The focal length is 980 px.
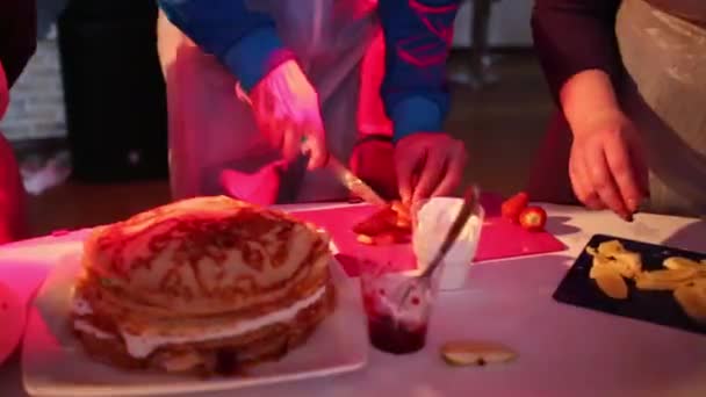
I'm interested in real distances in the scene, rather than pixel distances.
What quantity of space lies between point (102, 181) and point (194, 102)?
6.11 feet

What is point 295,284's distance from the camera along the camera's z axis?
0.92 m

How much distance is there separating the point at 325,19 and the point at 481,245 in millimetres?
478

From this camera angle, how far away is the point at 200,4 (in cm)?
126

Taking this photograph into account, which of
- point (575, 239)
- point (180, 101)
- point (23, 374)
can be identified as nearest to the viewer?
point (23, 374)

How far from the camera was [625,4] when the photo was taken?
1.49 metres

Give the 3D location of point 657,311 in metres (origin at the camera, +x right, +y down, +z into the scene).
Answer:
(0.32, 0.12, 1.04)

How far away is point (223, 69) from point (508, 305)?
0.62m

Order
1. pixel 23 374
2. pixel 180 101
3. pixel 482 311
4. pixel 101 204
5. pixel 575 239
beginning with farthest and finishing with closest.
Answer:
pixel 101 204 > pixel 180 101 > pixel 575 239 > pixel 482 311 > pixel 23 374

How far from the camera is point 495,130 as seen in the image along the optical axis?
3715 millimetres

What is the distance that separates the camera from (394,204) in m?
1.27

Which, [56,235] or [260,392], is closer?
[260,392]

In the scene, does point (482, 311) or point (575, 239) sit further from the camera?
point (575, 239)

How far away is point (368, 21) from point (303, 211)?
37 cm

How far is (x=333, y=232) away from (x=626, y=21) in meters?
0.59

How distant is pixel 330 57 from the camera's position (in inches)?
60.1

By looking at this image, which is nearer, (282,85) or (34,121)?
(282,85)

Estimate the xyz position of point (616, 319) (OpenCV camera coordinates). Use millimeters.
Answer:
(276, 127, 1025)

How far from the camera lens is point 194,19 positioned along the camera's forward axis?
4.22 ft

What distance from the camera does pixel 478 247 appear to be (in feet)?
3.92

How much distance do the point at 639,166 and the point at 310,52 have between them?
0.55 metres

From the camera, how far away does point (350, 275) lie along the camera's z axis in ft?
3.65

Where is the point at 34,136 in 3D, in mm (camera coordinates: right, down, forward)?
(-1134, -221, 3479)
